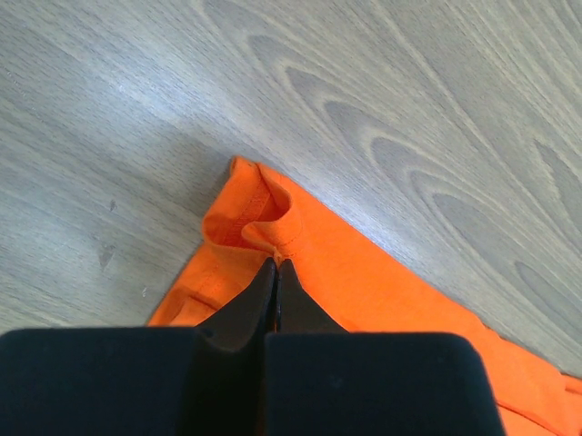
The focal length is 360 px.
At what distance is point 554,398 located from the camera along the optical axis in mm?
290

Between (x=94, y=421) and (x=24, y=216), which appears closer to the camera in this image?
(x=94, y=421)

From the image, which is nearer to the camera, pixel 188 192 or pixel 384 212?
pixel 188 192

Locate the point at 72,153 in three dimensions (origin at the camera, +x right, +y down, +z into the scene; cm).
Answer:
(-10.2, -3.2, 16.2)

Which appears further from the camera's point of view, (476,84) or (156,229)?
(476,84)

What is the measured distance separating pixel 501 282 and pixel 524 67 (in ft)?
0.491

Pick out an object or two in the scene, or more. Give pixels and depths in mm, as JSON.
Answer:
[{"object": "orange hem", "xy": [273, 222], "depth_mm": 173}]

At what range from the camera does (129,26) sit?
0.159 metres

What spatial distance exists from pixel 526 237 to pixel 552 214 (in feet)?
0.093

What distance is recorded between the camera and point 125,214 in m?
0.175

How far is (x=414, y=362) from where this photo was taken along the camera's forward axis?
0.104 feet

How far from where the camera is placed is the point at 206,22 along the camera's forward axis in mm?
169

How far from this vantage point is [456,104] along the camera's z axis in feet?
0.722

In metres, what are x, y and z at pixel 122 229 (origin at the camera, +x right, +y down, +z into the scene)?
(-0.085, 0.003, 0.175)

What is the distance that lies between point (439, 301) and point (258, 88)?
0.175 metres

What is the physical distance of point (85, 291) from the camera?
0.577ft

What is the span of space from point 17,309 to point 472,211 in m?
0.268

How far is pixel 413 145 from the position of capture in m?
0.216
